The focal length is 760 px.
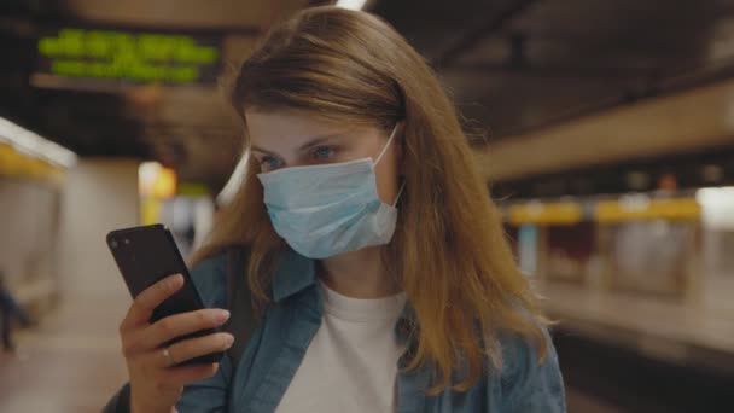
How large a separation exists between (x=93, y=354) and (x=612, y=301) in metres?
15.8

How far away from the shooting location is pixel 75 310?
14.1 meters

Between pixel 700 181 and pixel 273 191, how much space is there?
1178 centimetres

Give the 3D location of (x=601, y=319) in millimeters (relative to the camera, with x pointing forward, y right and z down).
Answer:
(16672, 5121, 2462)

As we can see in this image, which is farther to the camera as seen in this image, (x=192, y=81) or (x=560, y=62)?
(x=560, y=62)

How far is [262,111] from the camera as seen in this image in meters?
1.37

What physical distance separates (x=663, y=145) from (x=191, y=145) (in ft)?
34.1

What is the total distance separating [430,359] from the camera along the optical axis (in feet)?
4.77

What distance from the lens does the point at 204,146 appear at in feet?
58.9

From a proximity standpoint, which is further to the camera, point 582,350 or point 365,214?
point 582,350

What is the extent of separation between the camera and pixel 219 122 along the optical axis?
13.7 m

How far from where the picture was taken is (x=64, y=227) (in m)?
15.4

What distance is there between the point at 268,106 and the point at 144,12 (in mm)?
6374

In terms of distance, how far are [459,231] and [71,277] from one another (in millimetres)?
15474

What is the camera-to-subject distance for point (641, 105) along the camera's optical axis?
9.99m

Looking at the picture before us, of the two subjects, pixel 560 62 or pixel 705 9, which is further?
pixel 560 62

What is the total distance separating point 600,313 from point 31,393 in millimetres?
13788

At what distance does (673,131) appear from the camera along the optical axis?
11.9 meters

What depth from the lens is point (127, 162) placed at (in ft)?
52.9

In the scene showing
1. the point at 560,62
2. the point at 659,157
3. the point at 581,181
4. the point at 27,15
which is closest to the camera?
the point at 27,15

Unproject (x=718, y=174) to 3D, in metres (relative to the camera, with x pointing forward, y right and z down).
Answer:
(11.20, 5.16, -0.47)

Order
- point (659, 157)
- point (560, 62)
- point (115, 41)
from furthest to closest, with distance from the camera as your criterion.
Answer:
point (659, 157) > point (560, 62) > point (115, 41)

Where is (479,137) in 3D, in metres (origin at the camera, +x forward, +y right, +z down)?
(1.84, 0.27, -0.17)
